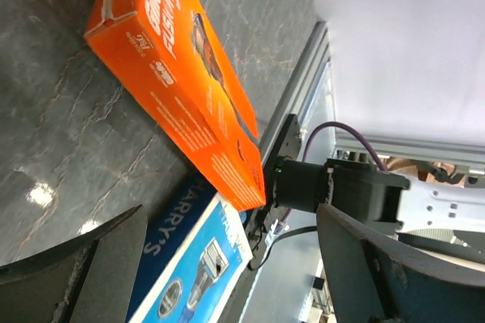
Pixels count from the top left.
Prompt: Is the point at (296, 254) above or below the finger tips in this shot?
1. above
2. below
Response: 2

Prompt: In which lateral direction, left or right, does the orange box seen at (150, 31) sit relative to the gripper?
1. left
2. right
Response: 1

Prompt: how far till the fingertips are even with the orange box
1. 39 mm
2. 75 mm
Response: 1

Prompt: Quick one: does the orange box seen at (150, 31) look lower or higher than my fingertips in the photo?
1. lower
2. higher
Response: 2

